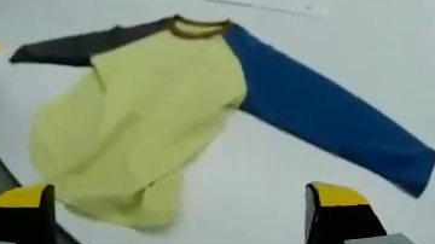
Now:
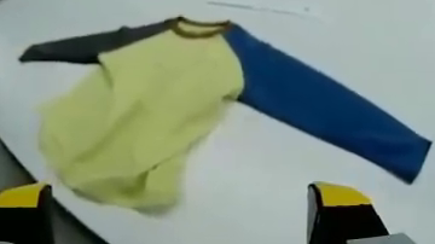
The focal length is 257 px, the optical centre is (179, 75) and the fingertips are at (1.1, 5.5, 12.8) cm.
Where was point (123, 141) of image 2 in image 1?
[118, 152]
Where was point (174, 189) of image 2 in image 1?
[172, 209]
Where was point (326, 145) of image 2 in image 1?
[332, 157]
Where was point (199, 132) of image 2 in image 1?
[199, 144]
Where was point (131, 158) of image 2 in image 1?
[126, 171]
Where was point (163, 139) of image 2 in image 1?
[160, 150]
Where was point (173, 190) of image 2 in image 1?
[171, 210]
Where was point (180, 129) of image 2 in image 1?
[178, 141]
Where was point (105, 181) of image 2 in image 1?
[100, 197]
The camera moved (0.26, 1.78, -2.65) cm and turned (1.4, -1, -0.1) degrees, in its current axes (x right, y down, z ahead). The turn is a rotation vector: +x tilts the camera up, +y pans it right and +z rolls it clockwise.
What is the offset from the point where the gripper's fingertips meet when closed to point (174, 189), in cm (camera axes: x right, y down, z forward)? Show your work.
In image 1: (172, 209)
Lens distortion: too large to triangulate
Depth by eye: about 28.4 cm
Right of the camera: about -0.6 cm
Down from the camera: about 13.6 cm
From the fingertips = (right, down, depth) - fingertips = (-0.6, 13.6, 28.4) - (1.1, 5.5, 12.8) = (-1.7, 8.1, 15.6) cm
If I closed now, would that point be between the fingertips? no
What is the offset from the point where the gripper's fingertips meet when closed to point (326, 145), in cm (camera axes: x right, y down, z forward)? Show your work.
In image 1: (332, 157)
Lens distortion: too large to triangulate
Depth by eye: about 29.0 cm
Right of the camera: about 19.4 cm
Down from the camera: about 9.3 cm
From the fingertips = (right, down, depth) - fingertips = (19.4, 9.3, 29.0) - (1.1, 5.5, 12.8) = (18.3, 3.8, 16.2) cm
If I closed now, would that point be between the fingertips? no
